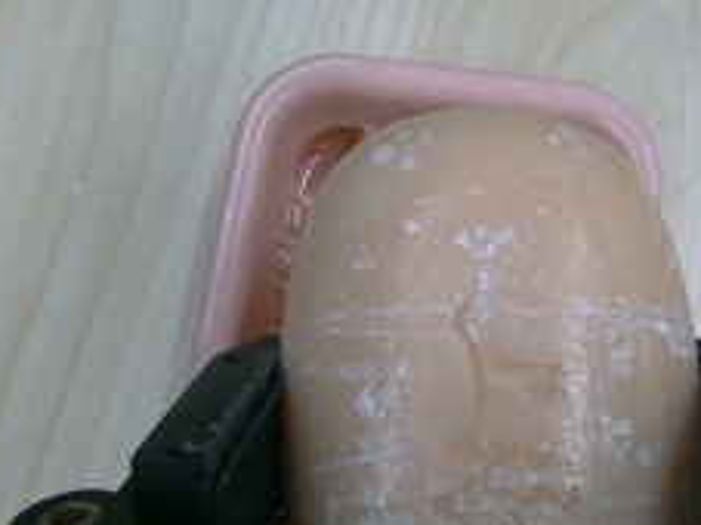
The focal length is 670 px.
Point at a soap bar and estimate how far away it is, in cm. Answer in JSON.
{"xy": [495, 498], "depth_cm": 7.2}
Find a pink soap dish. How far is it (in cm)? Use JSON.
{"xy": [331, 97], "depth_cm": 13.4}
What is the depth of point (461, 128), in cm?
8.6
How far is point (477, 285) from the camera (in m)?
0.076
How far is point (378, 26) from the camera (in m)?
0.169
